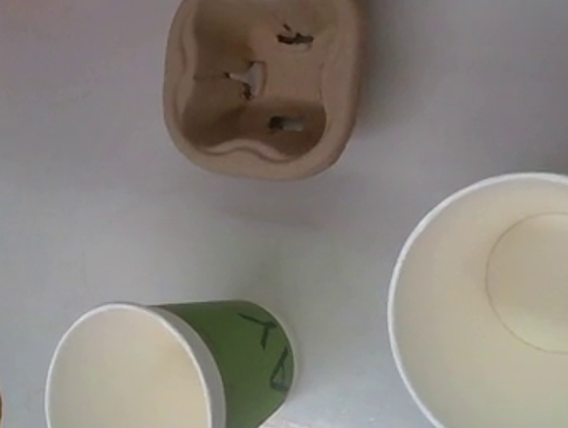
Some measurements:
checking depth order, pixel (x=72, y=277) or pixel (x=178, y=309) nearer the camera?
Pixel (x=178, y=309) is in front.
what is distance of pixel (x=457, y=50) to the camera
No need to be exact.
I'd estimate 13 in.
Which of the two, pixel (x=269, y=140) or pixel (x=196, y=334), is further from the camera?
My answer is pixel (x=269, y=140).
